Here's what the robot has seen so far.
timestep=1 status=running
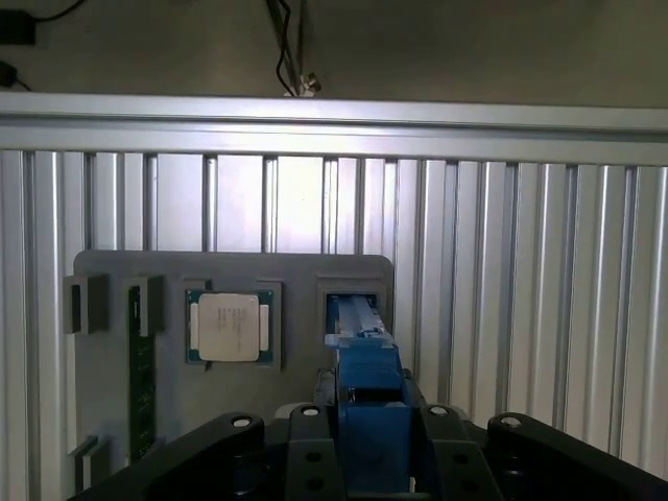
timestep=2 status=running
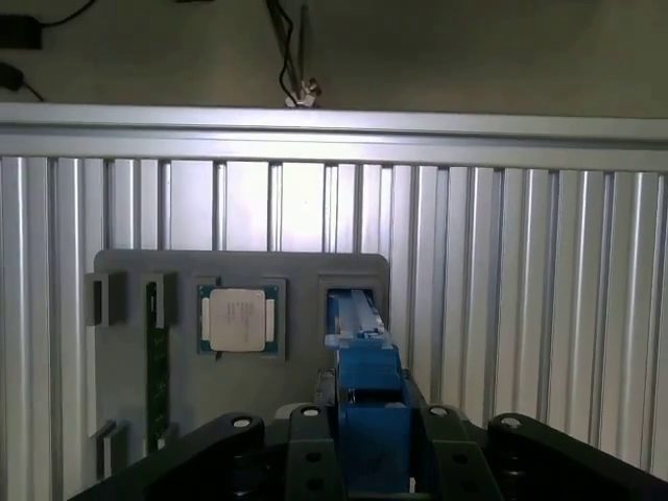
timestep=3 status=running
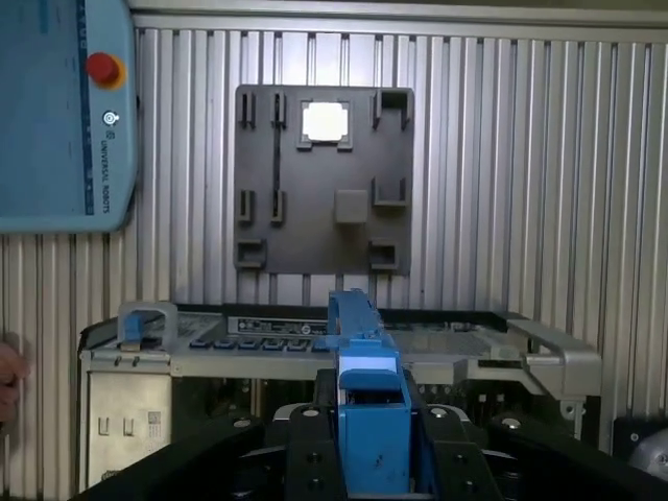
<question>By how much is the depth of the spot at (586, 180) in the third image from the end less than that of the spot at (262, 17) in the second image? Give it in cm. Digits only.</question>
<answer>81</answer>
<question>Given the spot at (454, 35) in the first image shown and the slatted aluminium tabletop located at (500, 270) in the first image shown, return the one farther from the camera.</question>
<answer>spot at (454, 35) in the first image shown</answer>
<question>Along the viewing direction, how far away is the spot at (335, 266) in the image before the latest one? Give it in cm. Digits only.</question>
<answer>28</answer>
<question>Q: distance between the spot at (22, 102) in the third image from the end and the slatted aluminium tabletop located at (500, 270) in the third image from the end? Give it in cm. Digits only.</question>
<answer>33</answer>
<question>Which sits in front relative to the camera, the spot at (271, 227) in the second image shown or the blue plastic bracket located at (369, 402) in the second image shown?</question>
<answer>blue plastic bracket located at (369, 402) in the second image shown</answer>
